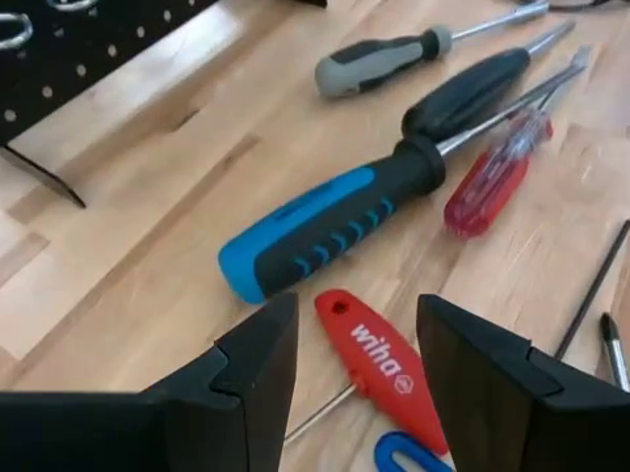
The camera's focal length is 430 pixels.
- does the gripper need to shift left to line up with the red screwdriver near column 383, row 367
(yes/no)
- no
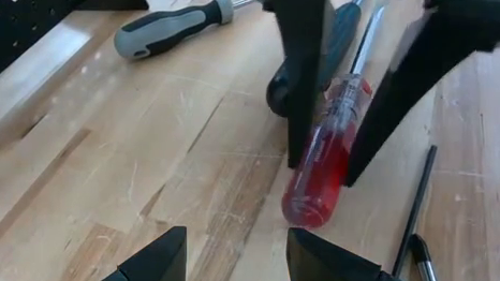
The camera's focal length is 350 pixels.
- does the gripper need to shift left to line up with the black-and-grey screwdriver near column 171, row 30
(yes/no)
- yes
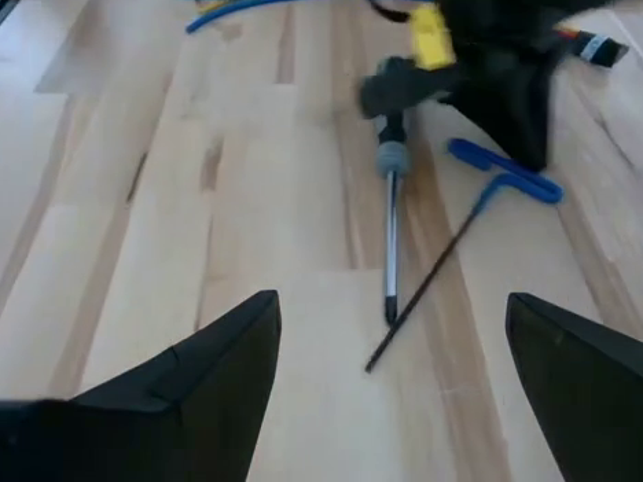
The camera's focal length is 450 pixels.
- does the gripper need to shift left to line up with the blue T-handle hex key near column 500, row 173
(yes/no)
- no
